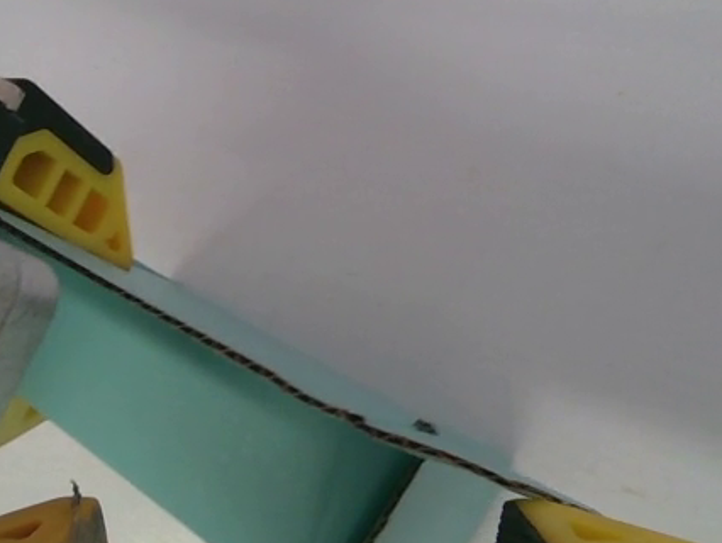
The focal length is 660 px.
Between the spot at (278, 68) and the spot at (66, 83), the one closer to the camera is the spot at (278, 68).
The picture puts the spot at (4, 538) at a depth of 0.074 m.
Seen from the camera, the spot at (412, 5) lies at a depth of 0.273 m.
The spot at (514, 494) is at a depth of 0.212 m.
